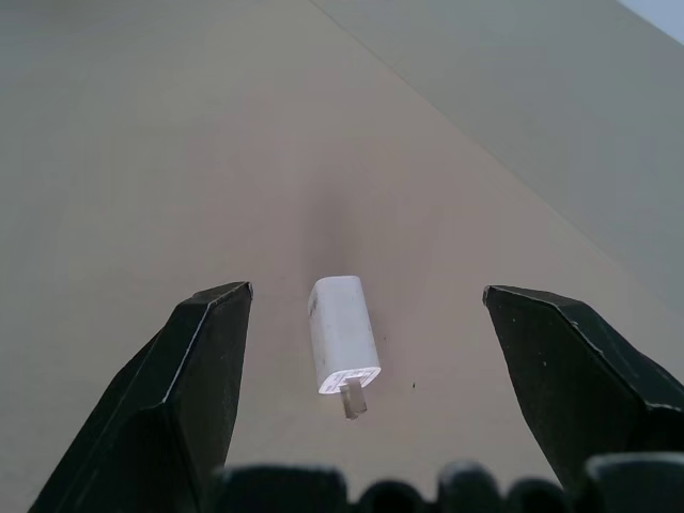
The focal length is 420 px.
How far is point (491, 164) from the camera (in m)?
0.315
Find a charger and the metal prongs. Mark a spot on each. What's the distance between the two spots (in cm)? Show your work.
Charger: pixel (344, 335), depth ≈ 18.9 cm
Metal prongs: pixel (353, 398), depth ≈ 19.5 cm
Offset in the image plane ≈ 3.1 cm
Depth offset = 19.5 − 18.9 = 0.6 cm
Straight-line distance = √(offset in the image plane² + depth offset²) = √(3.1² + 0.6²) = 3.2 cm
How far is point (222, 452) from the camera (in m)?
0.074
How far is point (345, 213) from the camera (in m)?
0.255
